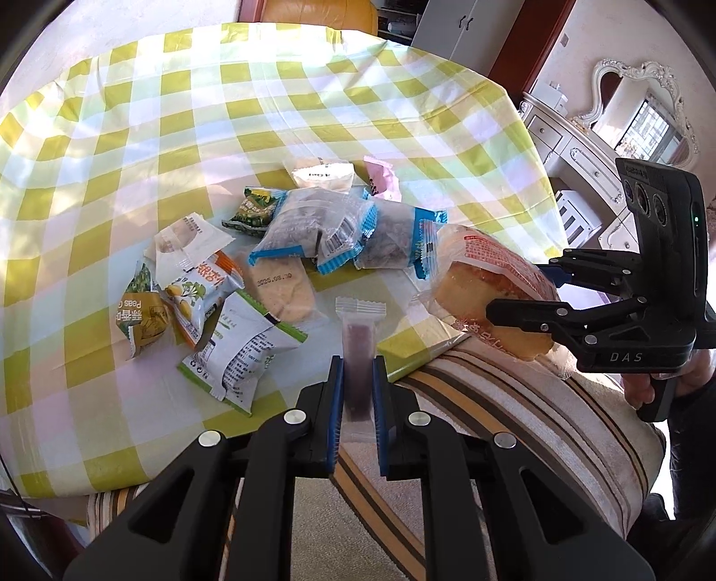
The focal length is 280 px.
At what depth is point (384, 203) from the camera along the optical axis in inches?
9.16

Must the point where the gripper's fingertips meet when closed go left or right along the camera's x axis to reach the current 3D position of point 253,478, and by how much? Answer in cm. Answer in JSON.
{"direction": "left", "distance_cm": 2.5}

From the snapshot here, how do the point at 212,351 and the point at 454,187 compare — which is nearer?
the point at 212,351

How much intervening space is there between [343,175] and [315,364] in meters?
0.179

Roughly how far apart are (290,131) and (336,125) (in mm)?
80

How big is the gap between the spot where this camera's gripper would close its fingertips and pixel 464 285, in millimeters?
76

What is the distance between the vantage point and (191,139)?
282mm

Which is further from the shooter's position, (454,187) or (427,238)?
(454,187)

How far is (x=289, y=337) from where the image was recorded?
0.156m

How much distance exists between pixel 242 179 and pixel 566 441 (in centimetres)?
36.4

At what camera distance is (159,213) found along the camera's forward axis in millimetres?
209

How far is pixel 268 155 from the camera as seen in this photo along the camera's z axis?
0.962 feet

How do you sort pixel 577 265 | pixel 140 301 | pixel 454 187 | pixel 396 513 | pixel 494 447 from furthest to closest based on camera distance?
pixel 454 187 → pixel 577 265 → pixel 140 301 → pixel 396 513 → pixel 494 447

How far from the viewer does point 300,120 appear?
1.173ft

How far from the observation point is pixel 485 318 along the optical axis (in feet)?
0.516

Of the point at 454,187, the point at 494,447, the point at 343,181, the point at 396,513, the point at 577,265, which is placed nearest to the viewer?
the point at 494,447

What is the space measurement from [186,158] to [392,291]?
0.293 meters

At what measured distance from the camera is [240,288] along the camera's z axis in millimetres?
171

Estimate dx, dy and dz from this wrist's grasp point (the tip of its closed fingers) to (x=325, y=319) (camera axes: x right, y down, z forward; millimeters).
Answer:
(-25, -19, 69)

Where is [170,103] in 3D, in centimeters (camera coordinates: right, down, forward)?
(-30.6, -31.6, 28.3)

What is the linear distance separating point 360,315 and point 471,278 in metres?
0.067

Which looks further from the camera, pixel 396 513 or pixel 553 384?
pixel 553 384

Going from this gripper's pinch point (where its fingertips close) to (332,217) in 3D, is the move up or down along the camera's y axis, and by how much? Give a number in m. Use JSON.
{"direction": "up", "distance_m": 0.089}

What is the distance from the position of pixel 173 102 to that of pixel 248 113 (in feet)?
0.464

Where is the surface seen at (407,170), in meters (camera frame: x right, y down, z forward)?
(0.067, -0.176, 0.349)

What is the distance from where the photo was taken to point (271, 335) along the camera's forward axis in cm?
15.2

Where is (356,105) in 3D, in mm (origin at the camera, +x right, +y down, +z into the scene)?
(-5, -346, 411)
